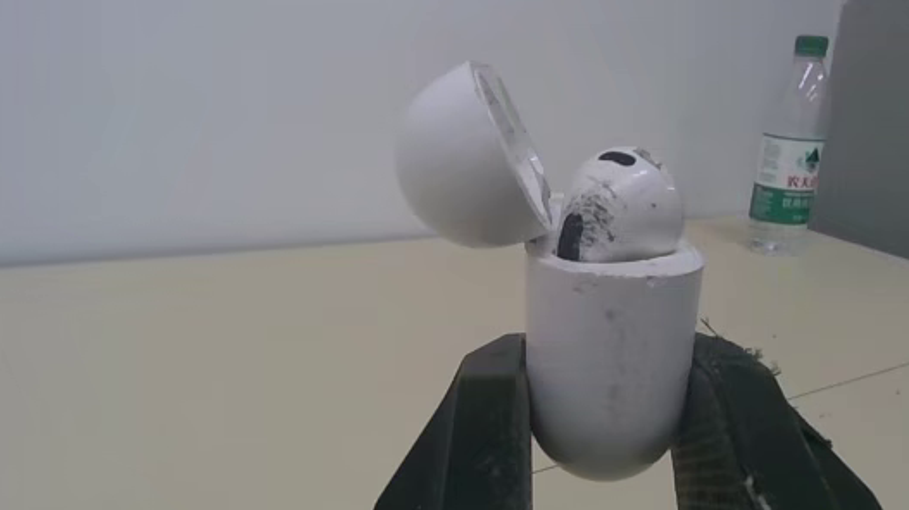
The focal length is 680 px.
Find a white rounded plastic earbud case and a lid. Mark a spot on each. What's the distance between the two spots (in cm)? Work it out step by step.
White rounded plastic earbud case: at (614, 290), depth ~ 7.3 cm
Lid: at (471, 181), depth ~ 6.9 cm
Difference in the image plane ~ 1.9 cm
Depth difference = 7.3 - 6.9 = 0.4 cm
Distance = sqrt(difference in the image plane**2 + depth difference**2) = sqrt(1.9**2 + 0.4**2) = 1.9 cm
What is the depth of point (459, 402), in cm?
7.3
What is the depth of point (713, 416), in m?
0.073
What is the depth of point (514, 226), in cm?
7.3
